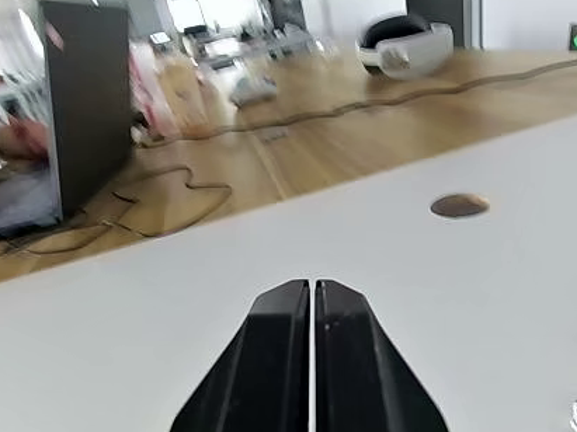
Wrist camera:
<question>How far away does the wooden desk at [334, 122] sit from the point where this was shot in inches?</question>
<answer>28.9 in</answer>
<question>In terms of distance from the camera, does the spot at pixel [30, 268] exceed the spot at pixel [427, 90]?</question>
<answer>No</answer>
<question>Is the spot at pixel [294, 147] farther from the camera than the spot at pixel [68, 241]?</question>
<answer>Yes</answer>
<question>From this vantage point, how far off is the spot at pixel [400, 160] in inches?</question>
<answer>20.3 in</answer>
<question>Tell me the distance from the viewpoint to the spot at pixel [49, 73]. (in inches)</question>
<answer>20.0 in</answer>
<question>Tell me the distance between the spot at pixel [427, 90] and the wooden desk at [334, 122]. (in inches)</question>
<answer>8.1 in</answer>
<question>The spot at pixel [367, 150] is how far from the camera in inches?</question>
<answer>22.7 in</answer>
